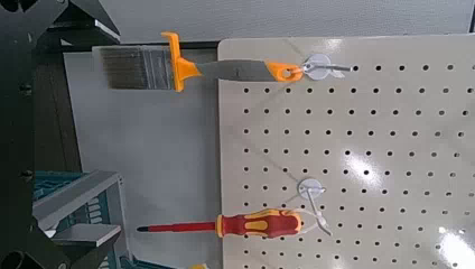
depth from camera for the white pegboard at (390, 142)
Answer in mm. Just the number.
334
